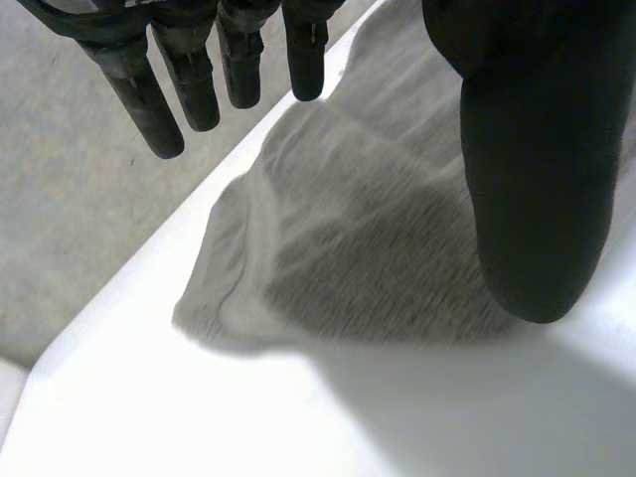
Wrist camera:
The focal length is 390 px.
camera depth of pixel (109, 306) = 54 centimeters
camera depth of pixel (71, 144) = 57 centimeters
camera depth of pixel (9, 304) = 59 centimeters
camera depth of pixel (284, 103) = 66 centimeters
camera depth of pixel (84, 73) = 56 centimeters
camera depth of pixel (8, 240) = 57 centimeters
